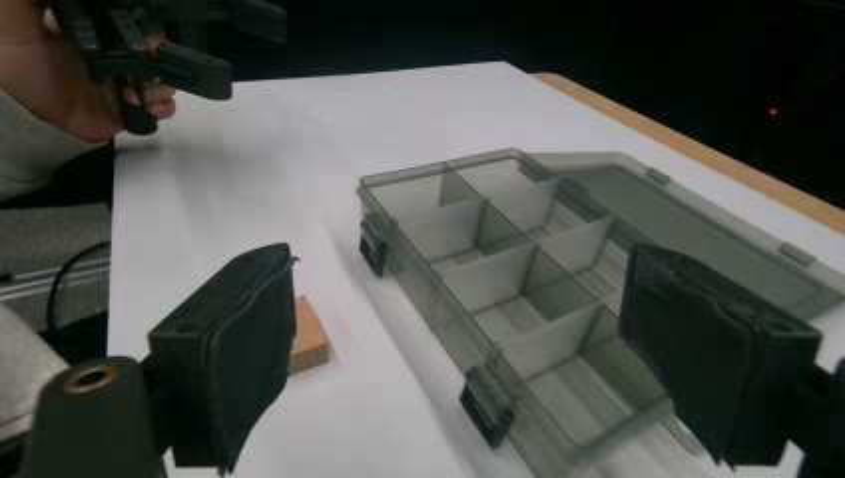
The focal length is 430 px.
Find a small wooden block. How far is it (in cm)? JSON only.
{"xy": [309, 353], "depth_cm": 20.5}
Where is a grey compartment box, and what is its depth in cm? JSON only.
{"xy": [503, 230], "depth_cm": 26.1}
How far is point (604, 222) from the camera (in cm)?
26.1
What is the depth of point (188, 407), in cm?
6.2
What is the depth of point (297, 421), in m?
0.19
